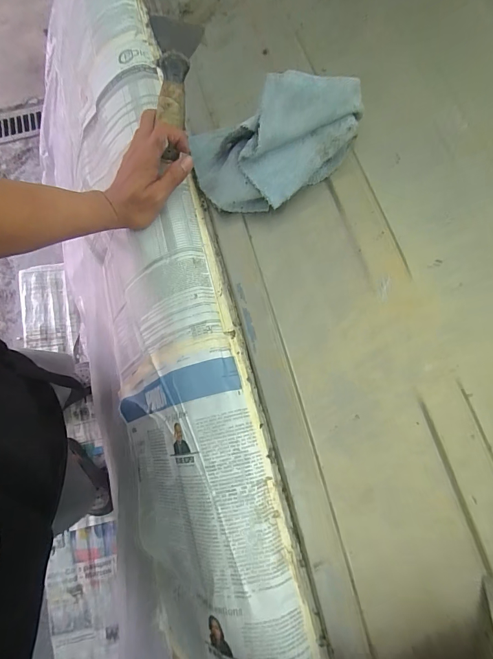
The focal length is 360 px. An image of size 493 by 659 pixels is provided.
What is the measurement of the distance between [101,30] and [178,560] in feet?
2.669

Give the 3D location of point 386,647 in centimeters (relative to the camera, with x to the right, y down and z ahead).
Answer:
(12.6, 29.0, 34.9)

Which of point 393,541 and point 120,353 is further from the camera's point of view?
point 120,353

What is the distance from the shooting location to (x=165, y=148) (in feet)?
1.368

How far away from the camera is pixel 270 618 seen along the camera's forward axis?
351 millimetres

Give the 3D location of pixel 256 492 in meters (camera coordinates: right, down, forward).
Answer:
(0.008, 0.166, 0.376)

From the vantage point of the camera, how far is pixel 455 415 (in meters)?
0.392

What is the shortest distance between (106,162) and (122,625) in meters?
1.318

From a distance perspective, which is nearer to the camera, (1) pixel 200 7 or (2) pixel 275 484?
(2) pixel 275 484

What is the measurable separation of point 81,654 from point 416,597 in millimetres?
1214

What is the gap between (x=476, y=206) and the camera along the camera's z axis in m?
0.459

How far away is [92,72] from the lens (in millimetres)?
587

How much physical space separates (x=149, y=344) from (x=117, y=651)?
1.168 meters

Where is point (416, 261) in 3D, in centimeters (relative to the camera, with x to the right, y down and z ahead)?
(19.3, -7.9, 44.1)

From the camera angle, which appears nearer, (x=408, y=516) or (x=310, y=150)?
(x=408, y=516)

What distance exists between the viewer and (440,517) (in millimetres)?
370

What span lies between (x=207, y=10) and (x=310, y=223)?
1.442 ft

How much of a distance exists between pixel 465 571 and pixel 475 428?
13.3 cm

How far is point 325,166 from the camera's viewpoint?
450 millimetres

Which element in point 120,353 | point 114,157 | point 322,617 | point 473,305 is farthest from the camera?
point 120,353

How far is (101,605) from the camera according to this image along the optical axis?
112.1 centimetres

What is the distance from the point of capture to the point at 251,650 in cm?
35.0

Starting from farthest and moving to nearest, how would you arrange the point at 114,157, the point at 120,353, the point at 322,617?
the point at 120,353
the point at 114,157
the point at 322,617
